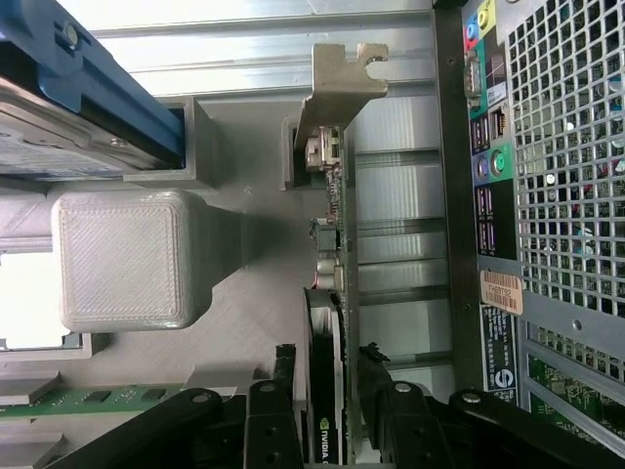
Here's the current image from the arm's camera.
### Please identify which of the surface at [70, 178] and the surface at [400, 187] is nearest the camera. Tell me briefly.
The surface at [70, 178] is in front.

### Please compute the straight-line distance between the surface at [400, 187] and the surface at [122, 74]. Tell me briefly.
Straight line: 154 millimeters.

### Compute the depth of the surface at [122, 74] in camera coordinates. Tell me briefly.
Its depth is about 117 millimeters.

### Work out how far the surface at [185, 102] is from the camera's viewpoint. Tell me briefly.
Its depth is about 173 millimeters.

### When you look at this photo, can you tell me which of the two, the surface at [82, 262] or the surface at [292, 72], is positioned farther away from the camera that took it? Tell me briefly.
My answer is the surface at [292, 72].

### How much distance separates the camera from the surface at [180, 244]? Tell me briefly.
Maybe 75 millimeters.

